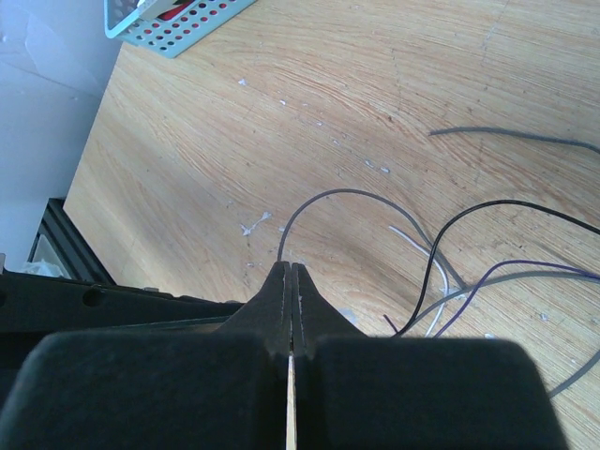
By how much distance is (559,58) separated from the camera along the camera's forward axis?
0.761ft

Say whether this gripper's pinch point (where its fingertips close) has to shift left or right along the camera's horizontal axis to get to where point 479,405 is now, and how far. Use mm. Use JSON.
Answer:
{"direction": "right", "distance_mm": 20}

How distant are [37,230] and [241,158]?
519mm

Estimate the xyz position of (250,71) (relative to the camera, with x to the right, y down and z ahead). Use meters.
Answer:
(-0.055, -0.166, 0.392)

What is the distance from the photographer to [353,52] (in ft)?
1.051

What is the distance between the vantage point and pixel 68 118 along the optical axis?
0.617 meters

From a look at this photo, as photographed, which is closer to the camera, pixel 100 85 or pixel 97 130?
pixel 97 130

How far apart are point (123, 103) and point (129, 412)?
606 mm

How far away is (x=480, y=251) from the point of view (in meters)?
0.249

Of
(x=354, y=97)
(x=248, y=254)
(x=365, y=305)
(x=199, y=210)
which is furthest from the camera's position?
(x=199, y=210)

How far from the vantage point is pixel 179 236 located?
436 mm

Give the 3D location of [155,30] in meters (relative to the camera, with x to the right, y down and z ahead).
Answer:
(-0.167, -0.223, 0.413)

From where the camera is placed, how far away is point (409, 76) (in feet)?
0.949

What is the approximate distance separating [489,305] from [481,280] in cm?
1.7

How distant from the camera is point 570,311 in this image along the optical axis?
217mm

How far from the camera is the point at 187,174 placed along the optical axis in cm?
43.8

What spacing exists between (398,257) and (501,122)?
0.385ft

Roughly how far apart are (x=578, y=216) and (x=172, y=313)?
23.5 centimetres

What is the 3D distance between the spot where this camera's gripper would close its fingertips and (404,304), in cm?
15.6

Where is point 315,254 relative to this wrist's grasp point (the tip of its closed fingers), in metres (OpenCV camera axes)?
(0.017, 0.006, 0.175)

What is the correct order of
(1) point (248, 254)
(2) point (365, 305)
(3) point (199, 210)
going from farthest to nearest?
(3) point (199, 210)
(1) point (248, 254)
(2) point (365, 305)

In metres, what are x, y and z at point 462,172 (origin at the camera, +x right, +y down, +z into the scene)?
(0.114, -0.038, 0.260)

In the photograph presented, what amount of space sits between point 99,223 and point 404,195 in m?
0.467

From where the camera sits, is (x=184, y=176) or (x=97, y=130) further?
(x=97, y=130)

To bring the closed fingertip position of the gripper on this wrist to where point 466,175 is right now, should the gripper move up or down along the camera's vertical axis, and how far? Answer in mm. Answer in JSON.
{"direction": "up", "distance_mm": 54}

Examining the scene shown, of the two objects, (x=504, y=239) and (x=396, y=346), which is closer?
(x=396, y=346)

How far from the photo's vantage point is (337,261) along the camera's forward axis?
0.312 meters
